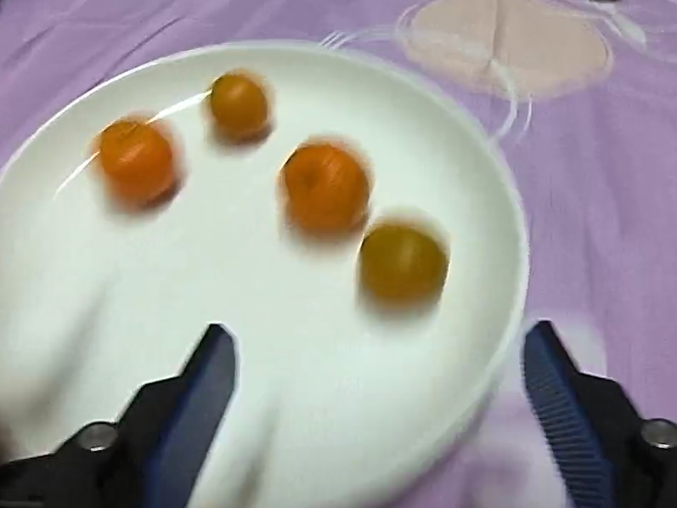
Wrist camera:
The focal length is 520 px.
Which side of the large orange at (136, 158) is the midpoint between the yellow-orange fruit at (403, 268) and the large orange at (136, 158), right or left?
Answer:
right
Which sits closer to the frame's left border: the yellow-orange fruit at (403, 268) or the large orange at (136, 158)?
Answer:
the large orange
If you faced the camera, which of your ears, right or left, would be farther from the white oval plate at (119, 341)?
Answer:
left
Compared with the right side of the image, does the left side show less or more of the white oval plate at (119, 341)?
Answer:
more
